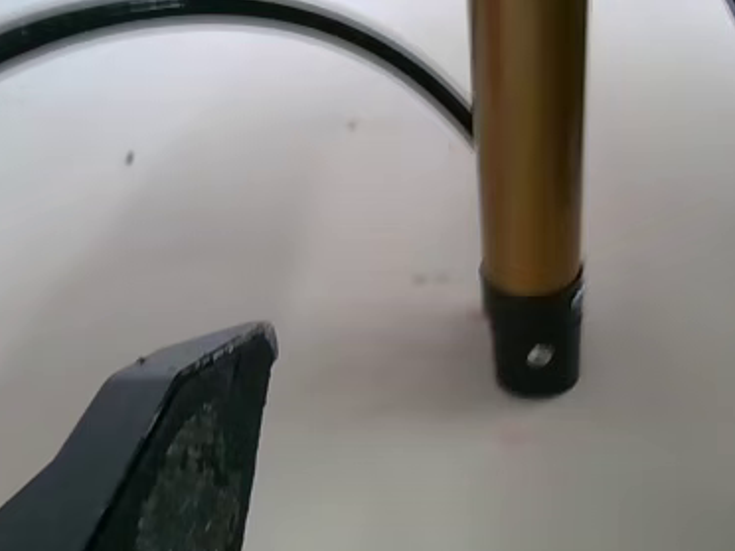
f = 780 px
Q1. Of the two, the surface at [178, 437] and the surface at [255, 340], which one is farther back? Tell me briefly.
A1. The surface at [255, 340] is farther.

Q2. How much distance separates the camera from the surface at [522, 318]? Give it in m. Tell me briefly.
A2. 0.215 m, roughly.

Q3. Measure the straight-line distance from the surface at [494, 236] to the surface at [178, 437]. Give it in m. Tell me briefly.
A3. Approximately 0.145 m.

Q4. is the surface at [520, 228] nearer to camera compared to the surface at [222, 399]
Answer yes or no.
A4. no

Q5. Depth to the surface at [546, 342], please. Give it in m. Tell me briefly.
A5. The depth is 0.220 m.

Q6. Camera distance of the surface at [494, 236]? Give it in m. Tell me briefly.
A6. It's roughly 0.206 m from the lens.

